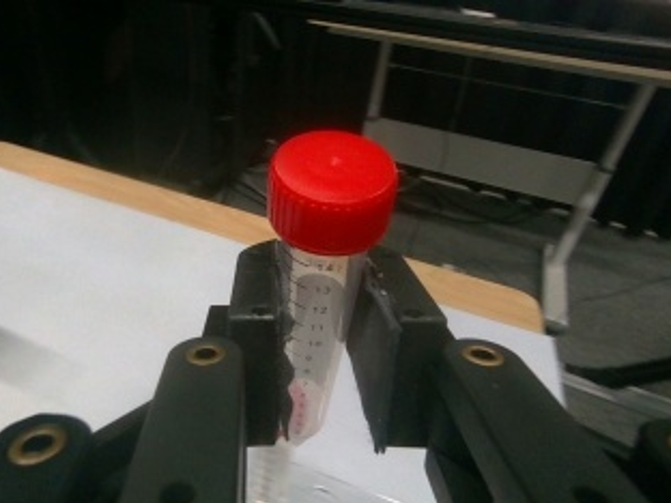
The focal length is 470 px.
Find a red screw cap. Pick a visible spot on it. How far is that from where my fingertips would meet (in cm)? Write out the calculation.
Where the fingertips would meet: pixel (306, 284), depth ≈ 11.2 cm
Red screw cap: pixel (332, 175), depth ≈ 6.2 cm
Forward = object depth - fingertip depth = 6.2 - 11.2 = -5.0 cm
Right of the fingertips ≈ -0.1 cm
Down from the fingertips ≈ -1.7 cm
Distance = sqrt(forward^2 + right^2 + down^2) = sqrt((-5.0)^2 + (-0.1)^2 + (-1.7)^2) = 5.3 cm
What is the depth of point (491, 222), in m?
1.930
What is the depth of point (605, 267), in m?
1.713
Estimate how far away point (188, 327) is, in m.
0.391
